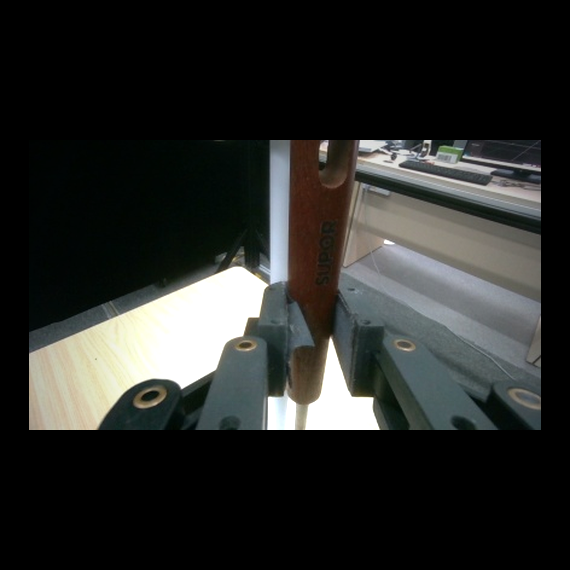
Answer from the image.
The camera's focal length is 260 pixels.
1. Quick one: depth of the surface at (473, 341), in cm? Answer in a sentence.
The surface at (473, 341) appears at a camera distance of 151.4 cm.
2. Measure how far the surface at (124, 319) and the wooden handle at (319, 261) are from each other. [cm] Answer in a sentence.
Taking depth into account, the surface at (124, 319) and the wooden handle at (319, 261) are 61.6 cm apart.
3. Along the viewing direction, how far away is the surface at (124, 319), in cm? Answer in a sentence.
From where the picture was taken, the surface at (124, 319) is about 57.2 cm away.
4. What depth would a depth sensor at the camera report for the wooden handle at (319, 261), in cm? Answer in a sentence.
The distance from the camera to the wooden handle at (319, 261) is 8.2 cm.
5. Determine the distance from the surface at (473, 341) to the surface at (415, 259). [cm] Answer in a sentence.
Between the surface at (473, 341) and the surface at (415, 259), the distance is 89.6 cm.
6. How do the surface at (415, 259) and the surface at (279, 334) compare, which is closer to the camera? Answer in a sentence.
Weighing the surface at (415, 259) against the surface at (279, 334) for camera distance, the nearer is the surface at (279, 334).
